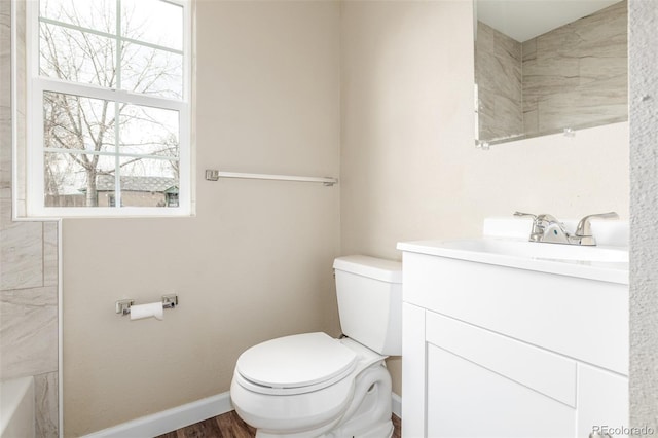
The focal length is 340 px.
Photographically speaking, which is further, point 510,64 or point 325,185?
point 325,185

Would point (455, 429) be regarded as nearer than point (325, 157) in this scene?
Yes

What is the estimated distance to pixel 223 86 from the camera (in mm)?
1652

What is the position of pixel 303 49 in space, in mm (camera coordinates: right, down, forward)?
(-141, -949, 1898)

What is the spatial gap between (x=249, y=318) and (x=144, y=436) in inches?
25.2

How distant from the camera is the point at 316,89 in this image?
1944 millimetres

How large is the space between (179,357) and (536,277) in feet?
4.92

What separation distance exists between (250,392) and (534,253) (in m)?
1.01

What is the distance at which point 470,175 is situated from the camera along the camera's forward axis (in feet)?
4.29

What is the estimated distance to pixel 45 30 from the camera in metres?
1.39

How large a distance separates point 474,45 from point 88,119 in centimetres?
161

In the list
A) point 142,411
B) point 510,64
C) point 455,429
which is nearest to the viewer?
point 455,429

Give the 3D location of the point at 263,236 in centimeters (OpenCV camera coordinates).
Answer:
(-34, 9, 177)

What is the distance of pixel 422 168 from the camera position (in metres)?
1.49

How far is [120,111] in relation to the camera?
1517mm

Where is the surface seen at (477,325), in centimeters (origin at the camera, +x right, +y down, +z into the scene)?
(36, 26, 82)

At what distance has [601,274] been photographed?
0.59 meters

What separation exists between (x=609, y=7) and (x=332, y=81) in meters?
1.31

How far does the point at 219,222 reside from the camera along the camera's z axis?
1.64 meters

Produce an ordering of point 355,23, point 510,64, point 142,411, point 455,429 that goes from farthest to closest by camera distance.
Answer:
point 355,23, point 142,411, point 510,64, point 455,429

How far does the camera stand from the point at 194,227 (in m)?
1.58

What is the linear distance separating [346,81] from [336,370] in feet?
5.05

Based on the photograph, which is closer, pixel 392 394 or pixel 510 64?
pixel 510 64
